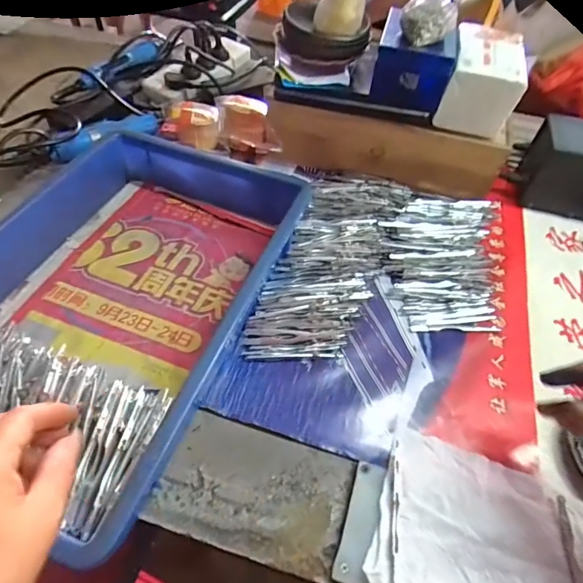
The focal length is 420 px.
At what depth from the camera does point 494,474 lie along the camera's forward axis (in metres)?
0.379

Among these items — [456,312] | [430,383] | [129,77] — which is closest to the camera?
[430,383]

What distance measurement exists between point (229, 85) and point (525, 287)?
597 mm

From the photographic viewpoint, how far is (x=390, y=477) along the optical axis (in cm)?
36.8

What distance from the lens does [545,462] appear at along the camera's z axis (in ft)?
1.292

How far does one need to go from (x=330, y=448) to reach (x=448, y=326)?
0.660 ft

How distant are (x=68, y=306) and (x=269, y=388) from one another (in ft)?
0.804

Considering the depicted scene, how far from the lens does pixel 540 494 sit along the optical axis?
37.1cm

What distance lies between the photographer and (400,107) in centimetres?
55.1

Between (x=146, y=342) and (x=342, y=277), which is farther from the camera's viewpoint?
(x=342, y=277)

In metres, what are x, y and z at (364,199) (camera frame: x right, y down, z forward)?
(0.104, -0.131, 0.600)

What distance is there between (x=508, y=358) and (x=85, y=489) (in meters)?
0.434

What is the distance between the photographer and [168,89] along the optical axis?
0.731m

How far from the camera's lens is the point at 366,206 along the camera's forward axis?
58.7 centimetres

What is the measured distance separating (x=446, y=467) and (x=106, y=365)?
1.123ft

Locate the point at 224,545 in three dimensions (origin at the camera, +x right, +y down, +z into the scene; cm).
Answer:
(-5.4, 20.5, 33.8)

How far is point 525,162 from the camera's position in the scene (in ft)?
2.233

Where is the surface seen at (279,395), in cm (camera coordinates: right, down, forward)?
(-1.2, 10.5, 42.3)

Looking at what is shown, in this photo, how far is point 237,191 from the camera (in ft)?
1.816

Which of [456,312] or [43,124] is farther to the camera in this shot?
[43,124]

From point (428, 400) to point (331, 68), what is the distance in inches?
18.15

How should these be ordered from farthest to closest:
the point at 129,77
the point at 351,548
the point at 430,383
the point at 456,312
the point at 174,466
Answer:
the point at 129,77, the point at 456,312, the point at 430,383, the point at 174,466, the point at 351,548

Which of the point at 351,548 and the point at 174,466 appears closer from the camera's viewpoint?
the point at 351,548
